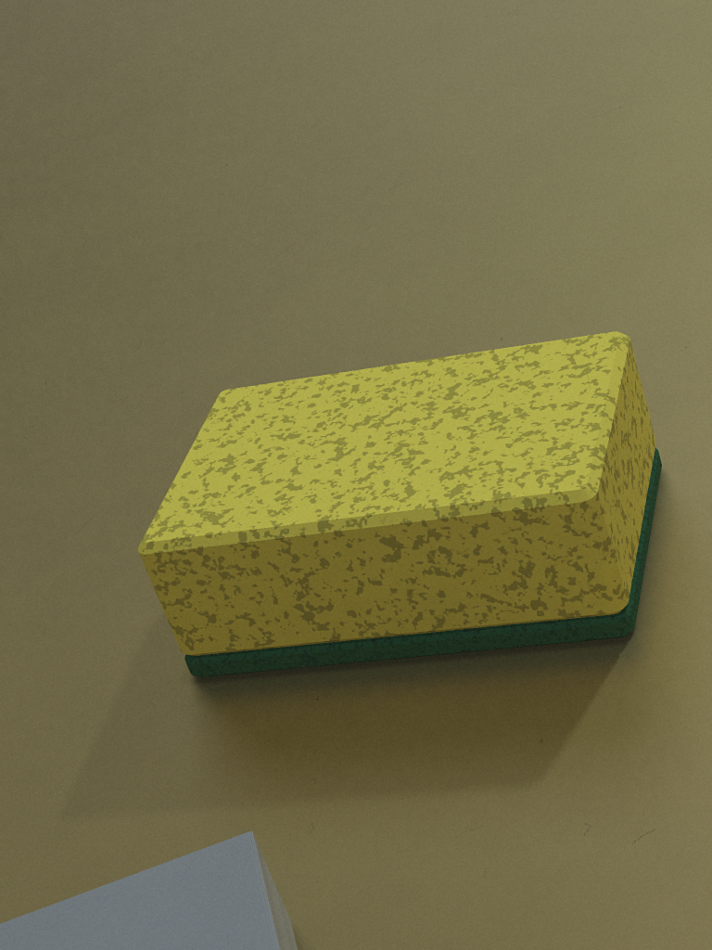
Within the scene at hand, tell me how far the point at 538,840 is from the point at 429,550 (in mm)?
75

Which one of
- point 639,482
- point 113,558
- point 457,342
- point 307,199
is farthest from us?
point 307,199

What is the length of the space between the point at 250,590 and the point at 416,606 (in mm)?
40

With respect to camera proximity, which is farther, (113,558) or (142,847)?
(113,558)

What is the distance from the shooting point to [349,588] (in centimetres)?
44.6

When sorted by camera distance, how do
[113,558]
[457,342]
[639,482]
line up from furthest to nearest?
[457,342], [113,558], [639,482]

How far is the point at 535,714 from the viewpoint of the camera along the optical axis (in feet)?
1.391

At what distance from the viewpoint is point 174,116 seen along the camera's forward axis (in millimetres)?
840

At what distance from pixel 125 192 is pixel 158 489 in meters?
0.250

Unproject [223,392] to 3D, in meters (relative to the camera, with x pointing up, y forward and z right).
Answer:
(0.022, 0.509, -0.035)

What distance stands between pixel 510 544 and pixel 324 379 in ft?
0.297

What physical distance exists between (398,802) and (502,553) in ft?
0.198

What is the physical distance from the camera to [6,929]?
1.228 ft

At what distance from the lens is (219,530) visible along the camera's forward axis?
0.450 meters

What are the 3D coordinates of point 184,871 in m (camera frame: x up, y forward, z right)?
(-0.077, 0.373, -0.033)

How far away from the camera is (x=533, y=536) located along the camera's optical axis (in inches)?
16.78

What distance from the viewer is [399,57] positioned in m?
0.818

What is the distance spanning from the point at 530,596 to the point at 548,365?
2.53 inches

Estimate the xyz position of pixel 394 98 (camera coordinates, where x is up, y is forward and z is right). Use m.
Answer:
(0.152, 0.778, 0.016)

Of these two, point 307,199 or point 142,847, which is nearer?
point 142,847

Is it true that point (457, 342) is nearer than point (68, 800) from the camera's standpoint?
No

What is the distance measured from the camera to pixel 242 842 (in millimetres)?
375

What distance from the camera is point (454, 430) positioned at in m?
0.457
